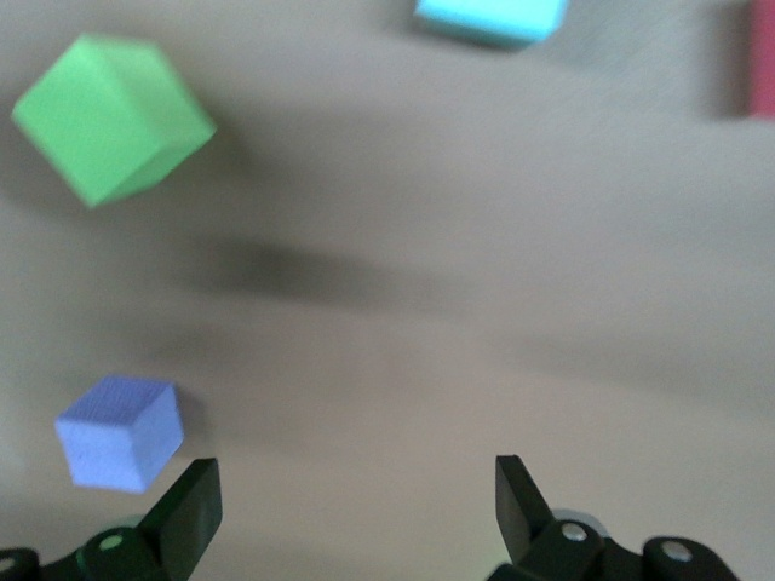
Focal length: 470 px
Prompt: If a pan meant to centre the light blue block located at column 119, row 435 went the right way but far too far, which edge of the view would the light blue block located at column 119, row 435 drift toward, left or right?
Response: Right.

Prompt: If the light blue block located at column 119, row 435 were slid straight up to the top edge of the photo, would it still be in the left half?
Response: Yes.

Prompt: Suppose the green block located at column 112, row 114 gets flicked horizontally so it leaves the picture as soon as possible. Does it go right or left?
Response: Left.

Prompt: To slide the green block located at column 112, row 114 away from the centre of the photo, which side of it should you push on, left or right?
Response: Right.

